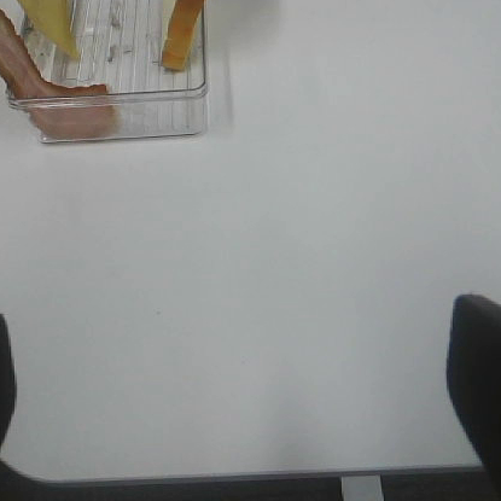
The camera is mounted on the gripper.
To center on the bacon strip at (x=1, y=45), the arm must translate left.
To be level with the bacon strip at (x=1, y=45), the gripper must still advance 11.7 in.
